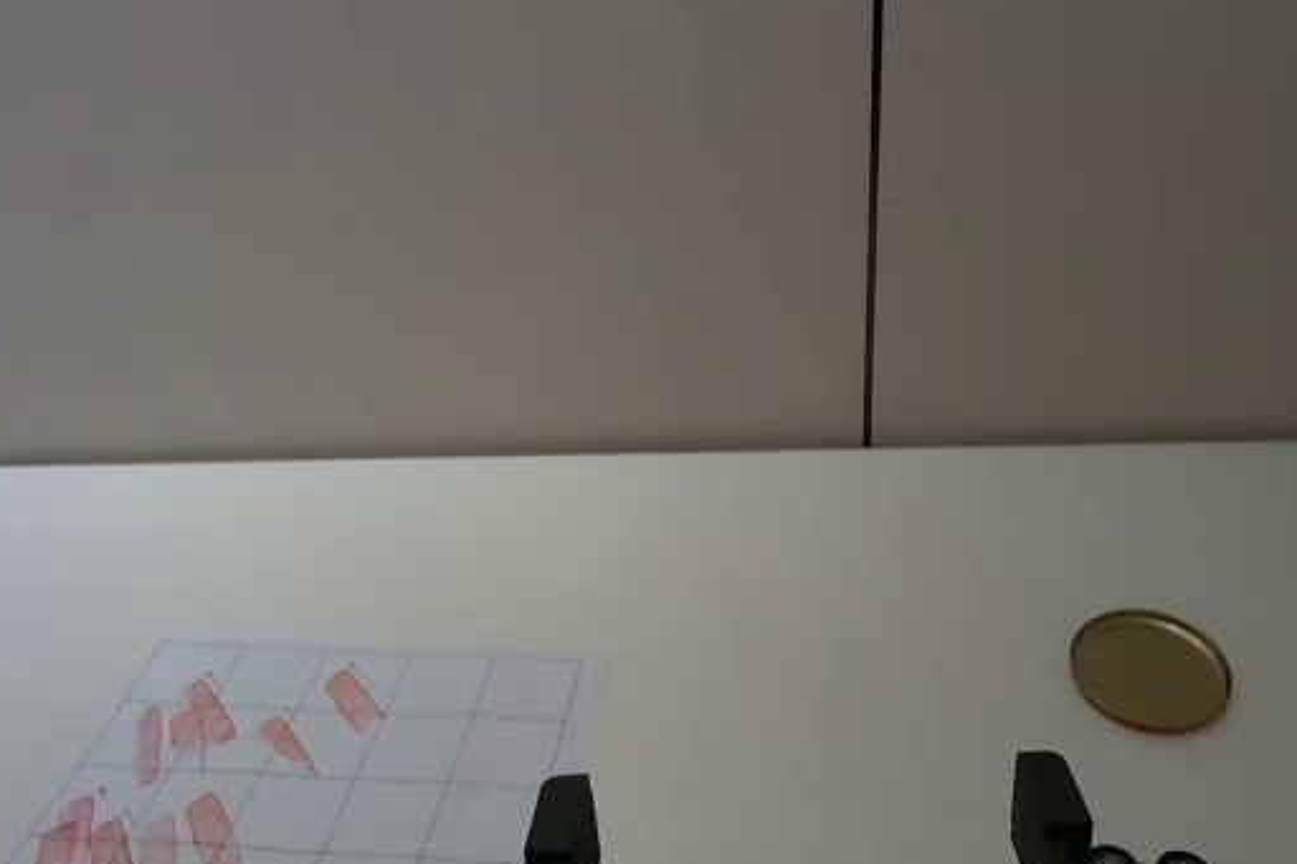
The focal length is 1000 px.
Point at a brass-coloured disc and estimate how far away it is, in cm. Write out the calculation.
Position in the image: (1151, 667)
Edges: (1070, 671), (1229, 671)
Apparent span = 1229 - 1070 = 159 px
Real span ≈ 6.3 cm
Depth = focal length · real span / apparent span = 1000 · 6.3 / 159 = 39.6 cm
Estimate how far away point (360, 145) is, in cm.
41.4
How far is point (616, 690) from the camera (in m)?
0.41
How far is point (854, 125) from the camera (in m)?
0.40
